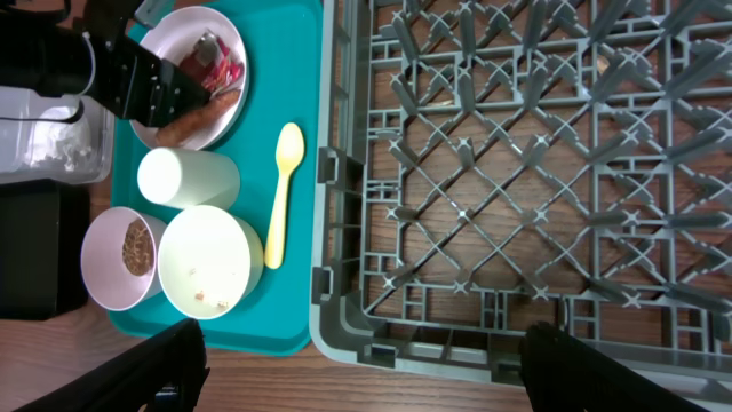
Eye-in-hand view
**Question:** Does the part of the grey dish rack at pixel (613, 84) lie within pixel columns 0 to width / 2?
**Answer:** No.

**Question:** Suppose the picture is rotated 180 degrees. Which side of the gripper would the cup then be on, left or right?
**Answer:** Right.

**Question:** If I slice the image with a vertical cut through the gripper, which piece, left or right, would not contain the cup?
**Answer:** Right.

